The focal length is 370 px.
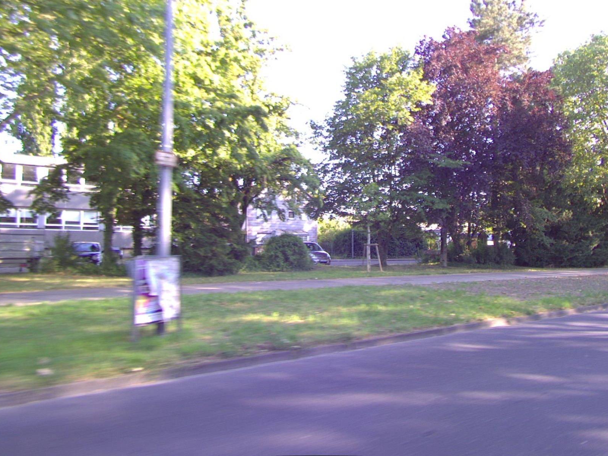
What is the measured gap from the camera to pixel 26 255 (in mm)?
17115

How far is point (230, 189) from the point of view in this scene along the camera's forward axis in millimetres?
16032

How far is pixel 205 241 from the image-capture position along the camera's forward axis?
15.5 metres

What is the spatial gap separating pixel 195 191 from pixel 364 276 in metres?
7.28

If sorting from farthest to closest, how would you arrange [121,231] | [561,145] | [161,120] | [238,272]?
1. [121,231]
2. [561,145]
3. [238,272]
4. [161,120]

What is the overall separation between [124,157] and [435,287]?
9732mm

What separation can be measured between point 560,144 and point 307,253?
15287 mm

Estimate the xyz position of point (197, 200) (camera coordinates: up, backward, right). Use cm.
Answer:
(116, -1658, -462)

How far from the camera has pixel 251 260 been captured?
19.0m

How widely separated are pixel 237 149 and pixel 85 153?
6.19 metres

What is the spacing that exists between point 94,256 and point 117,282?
8.22 meters

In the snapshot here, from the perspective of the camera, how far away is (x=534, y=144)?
1828 centimetres

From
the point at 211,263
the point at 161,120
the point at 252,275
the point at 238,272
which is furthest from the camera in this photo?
the point at 211,263

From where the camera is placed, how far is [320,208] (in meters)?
24.2

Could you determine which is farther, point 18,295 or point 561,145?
point 561,145

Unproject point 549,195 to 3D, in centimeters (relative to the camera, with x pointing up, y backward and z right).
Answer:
(229, -2682, 1812)

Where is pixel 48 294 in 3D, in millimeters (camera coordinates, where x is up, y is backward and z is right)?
(-1435, -8647, -5727)

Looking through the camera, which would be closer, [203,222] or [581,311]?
[581,311]

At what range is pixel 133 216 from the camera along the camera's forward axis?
1662 cm

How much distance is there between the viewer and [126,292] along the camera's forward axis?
9117 millimetres

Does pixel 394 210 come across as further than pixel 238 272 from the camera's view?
Yes

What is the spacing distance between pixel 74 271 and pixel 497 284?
50.6ft

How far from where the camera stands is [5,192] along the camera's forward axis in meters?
16.4
